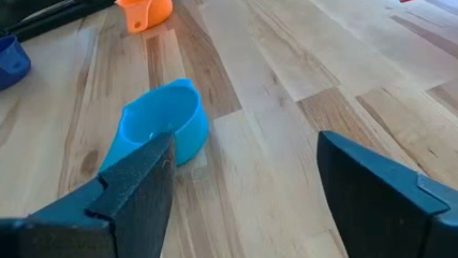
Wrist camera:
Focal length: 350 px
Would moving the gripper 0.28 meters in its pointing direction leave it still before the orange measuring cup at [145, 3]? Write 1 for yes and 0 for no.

1

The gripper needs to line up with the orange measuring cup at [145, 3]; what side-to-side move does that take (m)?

left: 0.114

